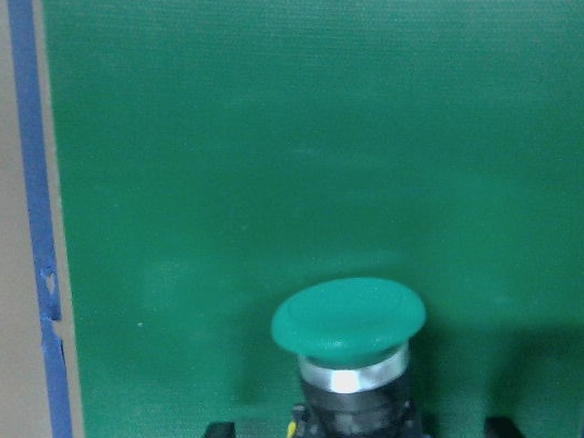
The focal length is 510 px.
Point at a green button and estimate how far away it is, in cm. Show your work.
Position in the image: (343, 323)
Endpoints: (272, 323), (423, 323)
Size in the image = 423 - 272 = 151 px
Actual size ≈ 4.7 cm
Distance = focal length * actual size / size in the image = 510 * 4.7 / 151 = 15.9 cm
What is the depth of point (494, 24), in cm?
15.5
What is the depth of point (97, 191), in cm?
17.2
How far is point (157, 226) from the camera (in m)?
0.175
